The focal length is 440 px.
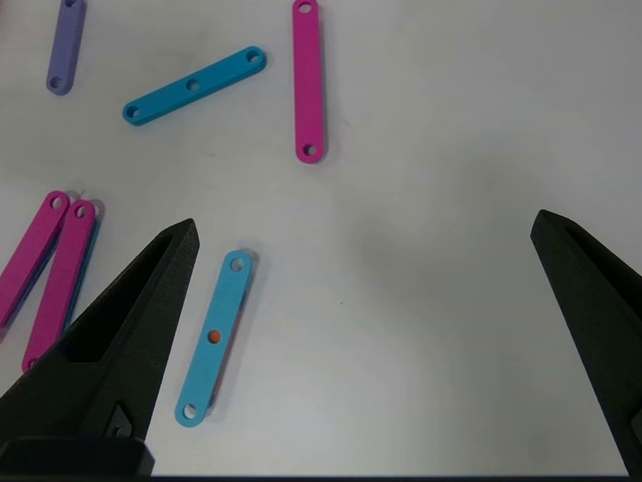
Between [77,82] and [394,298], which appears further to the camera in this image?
[77,82]

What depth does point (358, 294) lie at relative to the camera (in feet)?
0.970

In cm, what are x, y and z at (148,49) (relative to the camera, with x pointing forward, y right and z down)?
(35.3, -13.9, -15.3)

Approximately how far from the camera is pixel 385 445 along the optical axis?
27.5 cm

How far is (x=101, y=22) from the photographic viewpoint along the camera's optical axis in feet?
1.194

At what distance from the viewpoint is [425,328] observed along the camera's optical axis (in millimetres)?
285

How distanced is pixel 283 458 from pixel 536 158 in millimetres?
264

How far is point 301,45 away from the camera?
0.321m

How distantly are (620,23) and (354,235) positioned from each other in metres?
0.244

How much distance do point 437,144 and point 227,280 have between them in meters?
0.175

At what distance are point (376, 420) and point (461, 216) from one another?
0.482 feet

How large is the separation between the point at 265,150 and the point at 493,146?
16.3cm

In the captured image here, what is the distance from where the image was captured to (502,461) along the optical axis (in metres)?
0.264

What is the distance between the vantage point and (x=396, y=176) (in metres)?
0.307

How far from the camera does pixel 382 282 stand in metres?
0.295

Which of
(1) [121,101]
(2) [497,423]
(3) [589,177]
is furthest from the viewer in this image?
(1) [121,101]

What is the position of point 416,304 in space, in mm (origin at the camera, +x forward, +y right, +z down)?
(289, 64, 43)

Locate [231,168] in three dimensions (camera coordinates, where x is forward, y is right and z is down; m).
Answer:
(0.325, -0.066, -0.054)

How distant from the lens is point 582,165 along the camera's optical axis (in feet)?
0.956

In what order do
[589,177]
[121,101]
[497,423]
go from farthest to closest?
1. [121,101]
2. [589,177]
3. [497,423]

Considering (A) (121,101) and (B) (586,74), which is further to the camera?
(A) (121,101)

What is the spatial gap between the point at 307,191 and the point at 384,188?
0.055 meters

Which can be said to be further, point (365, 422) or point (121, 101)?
point (121, 101)
